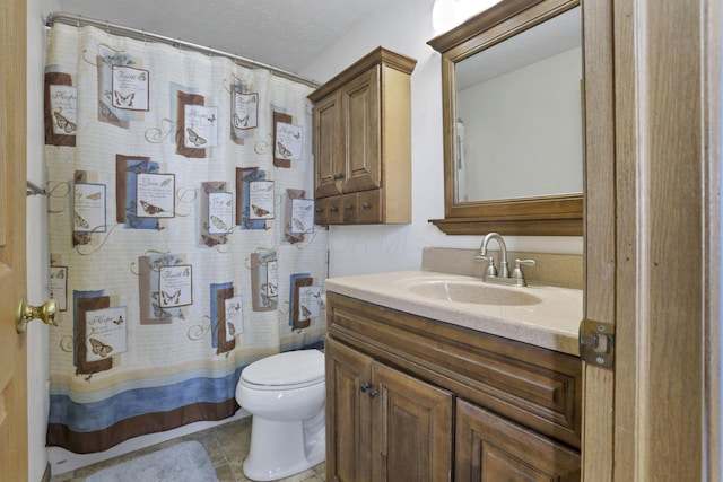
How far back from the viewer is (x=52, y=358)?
4.80 feet

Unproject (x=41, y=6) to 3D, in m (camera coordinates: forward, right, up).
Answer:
(1.43, -1.35, 0.99)

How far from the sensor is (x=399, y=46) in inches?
68.6

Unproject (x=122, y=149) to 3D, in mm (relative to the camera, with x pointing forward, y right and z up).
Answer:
(1553, -1095, 419)

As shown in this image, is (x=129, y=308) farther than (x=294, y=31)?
No

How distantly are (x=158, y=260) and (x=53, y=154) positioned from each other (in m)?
0.60

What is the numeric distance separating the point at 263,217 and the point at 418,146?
3.03 ft

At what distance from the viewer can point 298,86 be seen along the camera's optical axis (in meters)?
2.06

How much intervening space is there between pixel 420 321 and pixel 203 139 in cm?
145

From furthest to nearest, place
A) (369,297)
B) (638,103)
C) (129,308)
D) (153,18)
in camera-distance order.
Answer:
(153,18)
(129,308)
(369,297)
(638,103)

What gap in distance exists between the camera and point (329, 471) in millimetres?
1309

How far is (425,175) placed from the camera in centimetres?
163

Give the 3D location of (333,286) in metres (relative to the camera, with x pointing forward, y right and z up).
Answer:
(1.27, -0.10, -0.17)

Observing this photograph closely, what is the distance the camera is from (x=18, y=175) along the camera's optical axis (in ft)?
1.94

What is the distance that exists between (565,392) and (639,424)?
0.30m

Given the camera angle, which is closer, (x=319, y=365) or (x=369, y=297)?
(x=369, y=297)

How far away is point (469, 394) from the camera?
2.72 feet

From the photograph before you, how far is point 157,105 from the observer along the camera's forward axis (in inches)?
63.7

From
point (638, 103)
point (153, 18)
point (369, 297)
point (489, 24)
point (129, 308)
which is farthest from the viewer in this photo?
point (153, 18)

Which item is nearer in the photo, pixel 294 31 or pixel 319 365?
pixel 319 365

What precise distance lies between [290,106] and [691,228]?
6.58ft

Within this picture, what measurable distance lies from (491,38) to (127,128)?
5.35 feet

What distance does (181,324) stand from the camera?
1.69 meters
